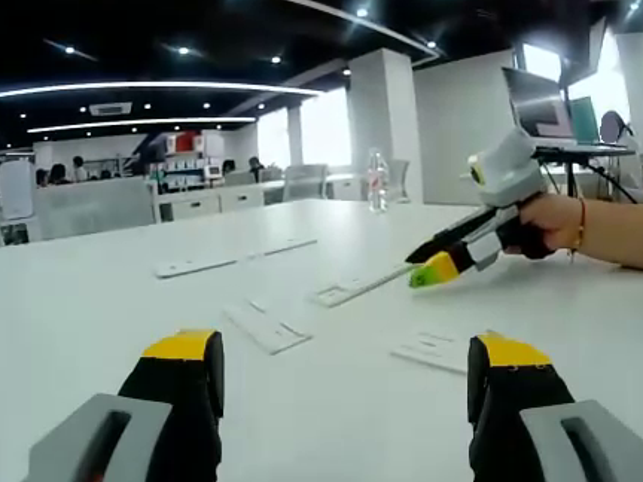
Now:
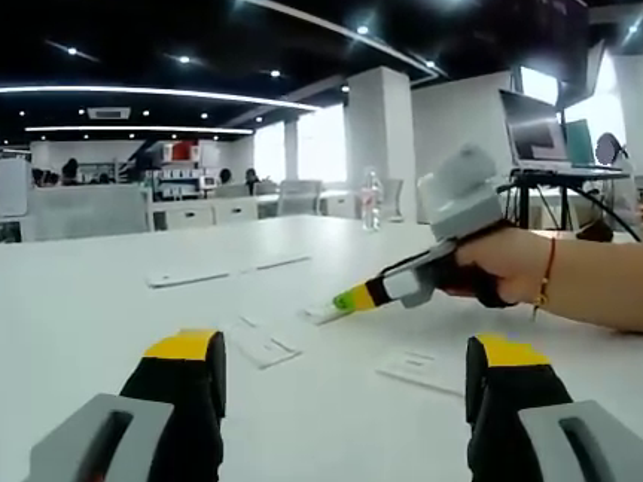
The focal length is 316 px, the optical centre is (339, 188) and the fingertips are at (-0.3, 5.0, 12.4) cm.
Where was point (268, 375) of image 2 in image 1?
[277, 361]
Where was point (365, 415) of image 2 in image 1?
[378, 397]
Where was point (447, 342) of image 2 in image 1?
[462, 320]
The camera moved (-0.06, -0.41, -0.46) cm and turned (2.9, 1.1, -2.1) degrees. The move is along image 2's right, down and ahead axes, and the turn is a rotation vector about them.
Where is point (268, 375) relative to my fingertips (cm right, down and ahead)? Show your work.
In image 1: (277, 361)
Lens distortion: too large to triangulate
Depth ≈ 19.8 cm
Right of the camera ≈ -5.2 cm
Down from the camera ≈ 13.8 cm
From the fingertips = (right, down, depth) - fingertips = (-5.2, 13.8, 19.8) - (-0.3, 5.0, 12.4) = (-4.9, 8.8, 7.4) cm
Between the fingers? no
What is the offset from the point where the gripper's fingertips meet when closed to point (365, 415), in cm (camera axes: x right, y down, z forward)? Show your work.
In image 1: (378, 397)
Lens distortion: too large to triangulate
Depth ≈ 15.1 cm
Right of the camera ≈ 1.6 cm
Down from the camera ≈ 13.5 cm
From the fingertips = (right, down, depth) - fingertips = (1.6, 13.5, 15.1) - (-0.3, 5.0, 12.4) = (1.9, 8.5, 2.7) cm
Between the fingers? no
